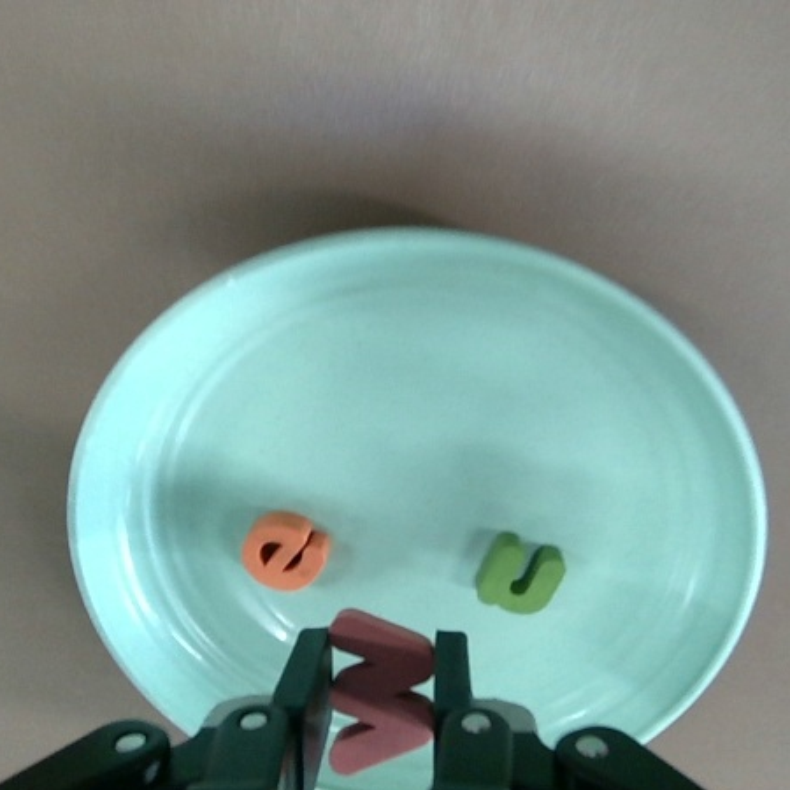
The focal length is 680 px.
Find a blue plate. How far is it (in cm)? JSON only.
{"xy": [423, 390], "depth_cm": 19.7}
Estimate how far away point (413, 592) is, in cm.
22.6
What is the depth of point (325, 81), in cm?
16.7
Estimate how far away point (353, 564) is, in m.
0.22
